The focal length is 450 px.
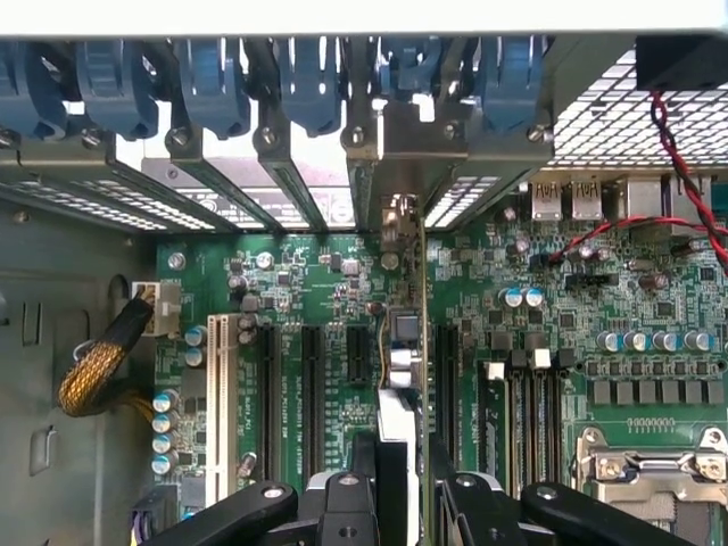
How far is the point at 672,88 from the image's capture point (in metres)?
0.085

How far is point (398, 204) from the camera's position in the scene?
0.149 meters

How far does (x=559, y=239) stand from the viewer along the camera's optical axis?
0.691 feet

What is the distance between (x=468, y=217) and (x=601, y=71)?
84 mm

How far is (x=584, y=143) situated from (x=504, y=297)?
0.079m

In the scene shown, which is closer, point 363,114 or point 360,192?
point 363,114

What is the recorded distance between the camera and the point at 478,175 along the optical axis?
4.52 inches

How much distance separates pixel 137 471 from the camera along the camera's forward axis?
0.661ft

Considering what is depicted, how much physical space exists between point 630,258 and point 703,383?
0.066 metres

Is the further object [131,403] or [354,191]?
[131,403]

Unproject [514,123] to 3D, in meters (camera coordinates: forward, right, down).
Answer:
(0.095, 0.032, -0.033)

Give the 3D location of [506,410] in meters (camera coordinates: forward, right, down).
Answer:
(0.203, 0.065, 0.060)

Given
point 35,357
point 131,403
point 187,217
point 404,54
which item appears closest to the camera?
point 404,54

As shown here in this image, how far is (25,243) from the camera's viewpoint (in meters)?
0.141

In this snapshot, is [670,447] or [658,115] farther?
[670,447]

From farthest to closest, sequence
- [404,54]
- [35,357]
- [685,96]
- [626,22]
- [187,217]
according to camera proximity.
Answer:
[187,217]
[35,357]
[685,96]
[404,54]
[626,22]

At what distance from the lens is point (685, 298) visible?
209mm

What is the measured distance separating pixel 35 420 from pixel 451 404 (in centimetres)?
16.0

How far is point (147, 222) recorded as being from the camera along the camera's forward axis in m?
0.181

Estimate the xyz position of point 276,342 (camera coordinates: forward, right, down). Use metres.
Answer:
(0.208, -0.040, 0.030)

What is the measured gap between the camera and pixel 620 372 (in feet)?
0.679

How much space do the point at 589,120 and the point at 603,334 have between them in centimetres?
11.5

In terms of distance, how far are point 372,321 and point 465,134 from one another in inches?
4.83
